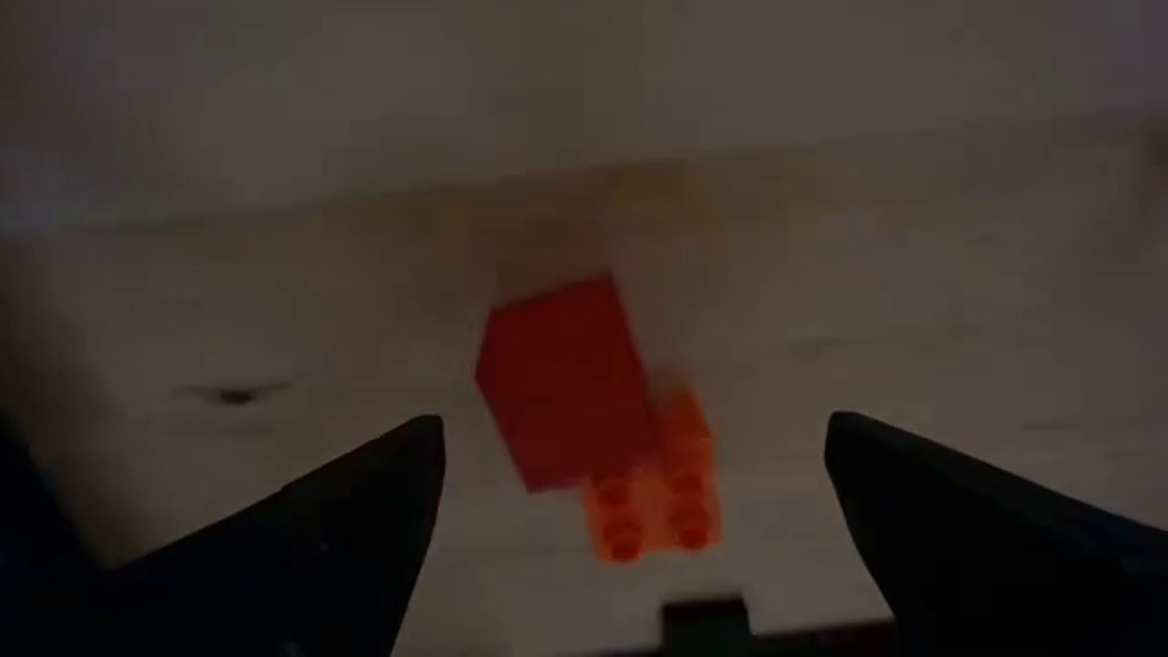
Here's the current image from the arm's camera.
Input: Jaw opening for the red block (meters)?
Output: Looks like 0.030m.
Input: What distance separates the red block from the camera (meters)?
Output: The depth is 0.115m.
